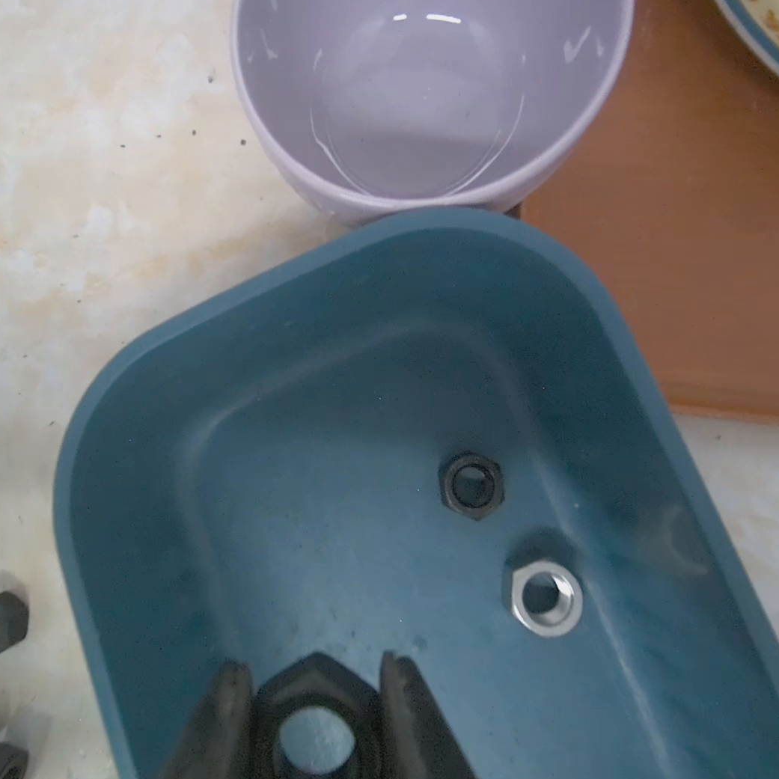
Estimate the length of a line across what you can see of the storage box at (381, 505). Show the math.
True span ~ 17.1 cm
Opposite edges: (55, 505), (714, 505)
Span in pixels = 714 - 55 = 659 px
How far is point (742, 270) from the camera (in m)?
0.183
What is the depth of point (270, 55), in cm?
15.9
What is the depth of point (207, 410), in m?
0.199
